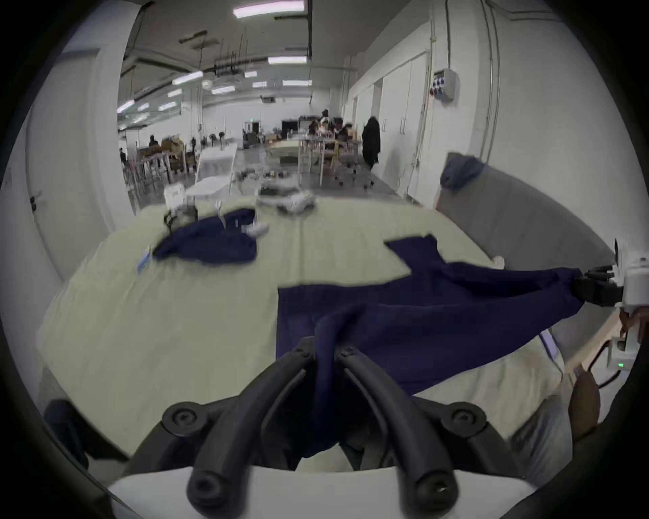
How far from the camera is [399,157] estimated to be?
271.9cm

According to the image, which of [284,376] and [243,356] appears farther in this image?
[243,356]

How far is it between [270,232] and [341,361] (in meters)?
0.63

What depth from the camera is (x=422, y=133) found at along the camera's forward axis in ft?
6.51

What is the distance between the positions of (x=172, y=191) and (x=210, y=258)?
1.470 feet

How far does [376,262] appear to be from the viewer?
0.56m

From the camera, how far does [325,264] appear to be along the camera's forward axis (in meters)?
0.54

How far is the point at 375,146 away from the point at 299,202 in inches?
96.41

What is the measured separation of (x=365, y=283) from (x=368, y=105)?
5172 mm

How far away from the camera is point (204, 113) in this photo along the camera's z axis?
4247mm

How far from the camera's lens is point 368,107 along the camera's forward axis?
373.0 centimetres

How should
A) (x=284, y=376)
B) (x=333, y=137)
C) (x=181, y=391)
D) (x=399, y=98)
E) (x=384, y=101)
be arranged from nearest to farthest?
(x=284, y=376), (x=181, y=391), (x=399, y=98), (x=384, y=101), (x=333, y=137)

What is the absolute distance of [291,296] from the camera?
1.396ft

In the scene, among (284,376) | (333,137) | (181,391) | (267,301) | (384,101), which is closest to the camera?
(284,376)

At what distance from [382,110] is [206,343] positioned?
454.0cm

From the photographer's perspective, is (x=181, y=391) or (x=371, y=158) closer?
(x=181, y=391)

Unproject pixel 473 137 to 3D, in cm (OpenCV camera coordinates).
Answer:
(140.2, -116.0, 120.8)

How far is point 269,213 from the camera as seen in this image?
2.642 feet

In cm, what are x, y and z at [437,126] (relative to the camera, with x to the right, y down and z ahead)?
(133.5, -159.4, 166.1)

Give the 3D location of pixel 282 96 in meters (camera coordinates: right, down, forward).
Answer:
(-1.325, -5.093, 4.472)

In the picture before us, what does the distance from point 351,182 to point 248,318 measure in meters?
3.22

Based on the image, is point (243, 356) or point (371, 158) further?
point (371, 158)

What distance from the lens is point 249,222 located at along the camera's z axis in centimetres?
68.6
